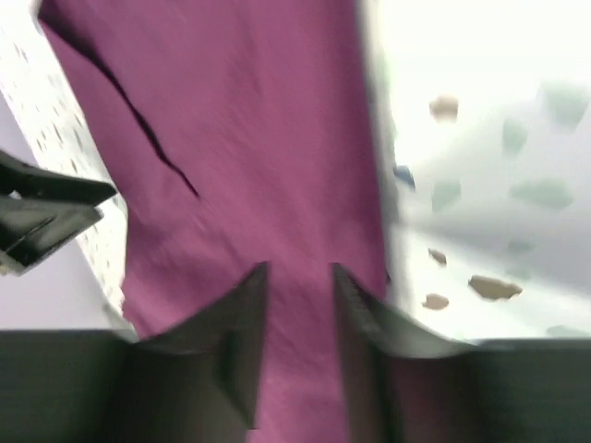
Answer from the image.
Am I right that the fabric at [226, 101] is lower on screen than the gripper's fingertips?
no
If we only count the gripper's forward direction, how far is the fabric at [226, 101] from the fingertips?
9.8 centimetres
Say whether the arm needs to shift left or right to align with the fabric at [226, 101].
left
